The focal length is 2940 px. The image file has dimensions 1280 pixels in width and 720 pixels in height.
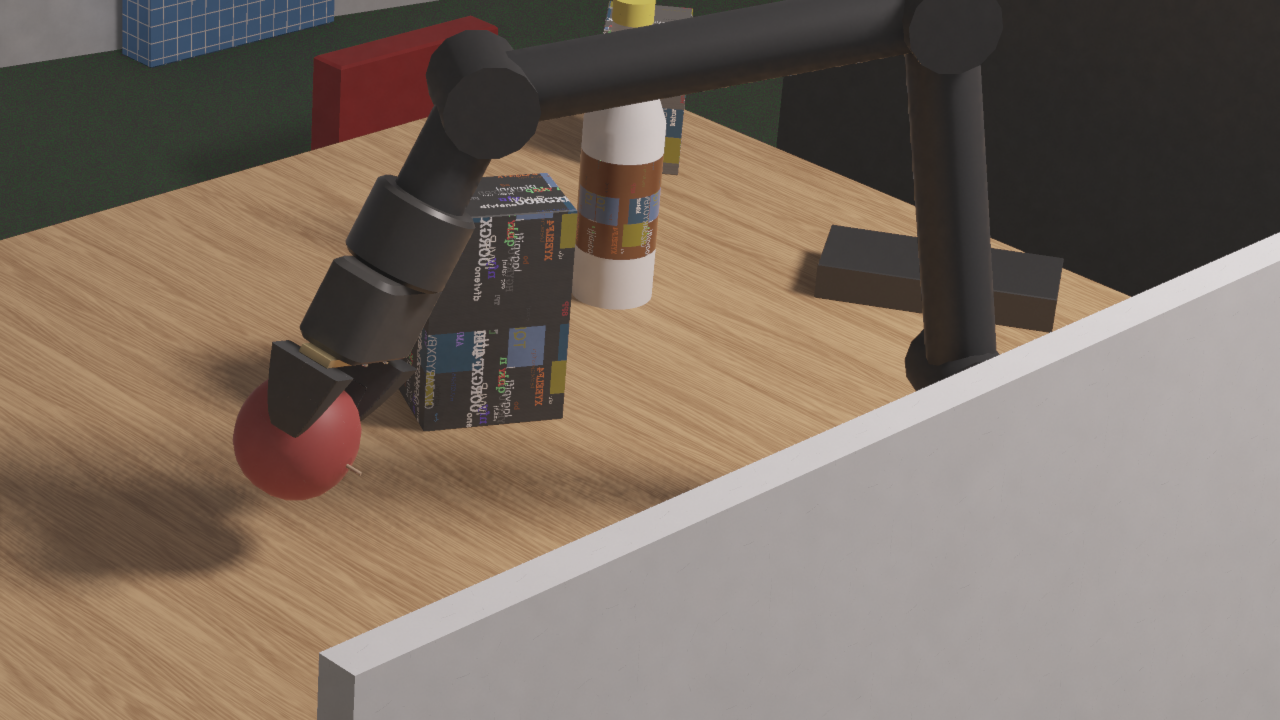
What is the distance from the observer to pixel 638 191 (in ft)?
6.969

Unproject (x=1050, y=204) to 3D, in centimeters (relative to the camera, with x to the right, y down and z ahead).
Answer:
(36.9, -14.0, 264.6)

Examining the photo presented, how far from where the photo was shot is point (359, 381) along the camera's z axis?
1.805 meters

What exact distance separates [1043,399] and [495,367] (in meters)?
0.677

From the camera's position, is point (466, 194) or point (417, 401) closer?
point (466, 194)

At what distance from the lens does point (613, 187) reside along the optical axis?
2120 millimetres

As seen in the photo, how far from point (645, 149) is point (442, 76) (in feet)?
1.356

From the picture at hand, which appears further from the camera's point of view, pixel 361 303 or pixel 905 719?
pixel 361 303

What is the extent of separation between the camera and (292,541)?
1824mm

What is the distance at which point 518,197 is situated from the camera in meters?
1.942

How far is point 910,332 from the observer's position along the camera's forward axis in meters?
2.166

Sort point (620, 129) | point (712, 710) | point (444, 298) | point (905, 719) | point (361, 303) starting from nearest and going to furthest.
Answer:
point (712, 710), point (905, 719), point (361, 303), point (444, 298), point (620, 129)

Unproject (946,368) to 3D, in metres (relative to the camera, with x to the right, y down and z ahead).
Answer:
(0.191, 0.005, 1.830)

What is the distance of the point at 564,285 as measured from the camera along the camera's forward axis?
195.3 cm

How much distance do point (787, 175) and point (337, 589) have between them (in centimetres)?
76.9

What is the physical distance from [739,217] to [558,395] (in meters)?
0.394

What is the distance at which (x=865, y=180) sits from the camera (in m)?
2.794
